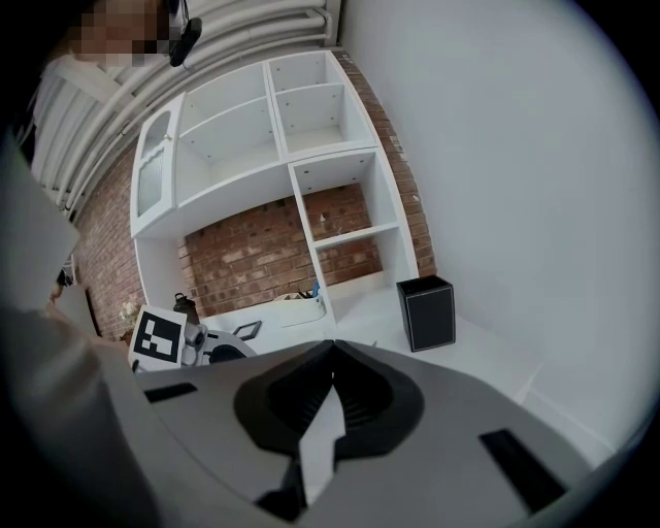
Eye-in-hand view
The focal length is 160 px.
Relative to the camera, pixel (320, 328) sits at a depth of 46.3 centimeters.
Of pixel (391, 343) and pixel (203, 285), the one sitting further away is pixel (203, 285).
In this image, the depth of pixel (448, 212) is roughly 57.4 centimeters.
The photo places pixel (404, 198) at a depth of 72.6 centimeters.
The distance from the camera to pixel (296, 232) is 70.0 centimeters.
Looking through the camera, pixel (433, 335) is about 23.5 centimeters away.
